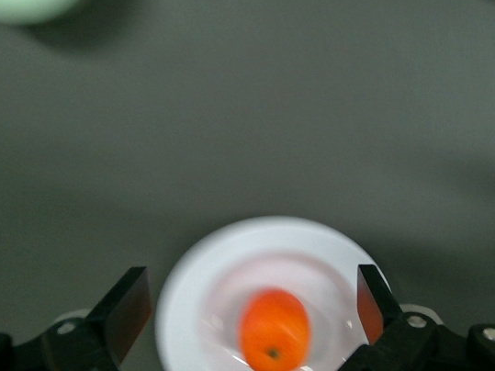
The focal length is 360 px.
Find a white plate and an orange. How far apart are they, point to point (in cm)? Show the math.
White plate: pixel (192, 298), depth ≈ 34.0 cm
Orange: pixel (275, 330), depth ≈ 32.1 cm
Gap in the image plane ≈ 8.2 cm
Depth gap = 34.0 - 32.1 = 1.9 cm
Total distance = sqrt(gap in the image plane^2 + depth gap^2) = sqrt(8.2^2 + 1.9^2) = 8.4 cm
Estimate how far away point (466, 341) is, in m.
0.102
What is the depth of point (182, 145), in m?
0.339
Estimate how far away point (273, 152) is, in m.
0.342
